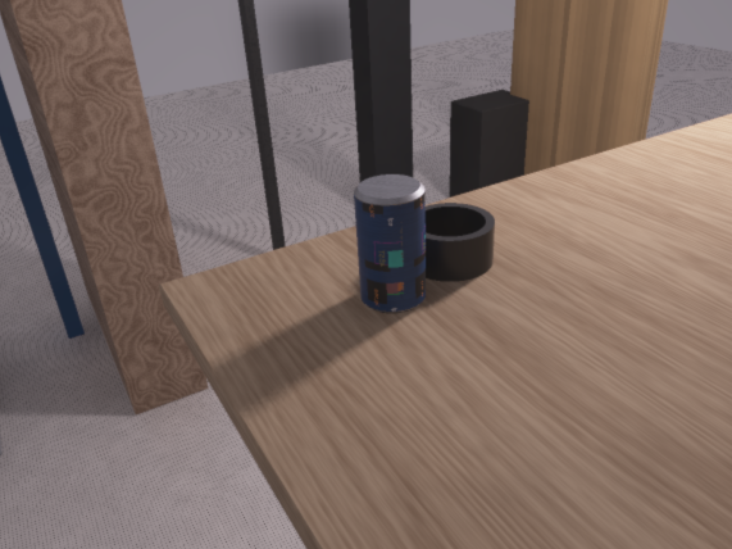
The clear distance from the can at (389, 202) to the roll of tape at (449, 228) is 1.8 cm.
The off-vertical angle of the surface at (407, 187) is 89°.
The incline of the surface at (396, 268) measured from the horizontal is 90°.
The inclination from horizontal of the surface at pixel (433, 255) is 90°.
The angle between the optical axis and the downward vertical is 60°.
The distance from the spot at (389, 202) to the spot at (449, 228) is 18.8 cm.
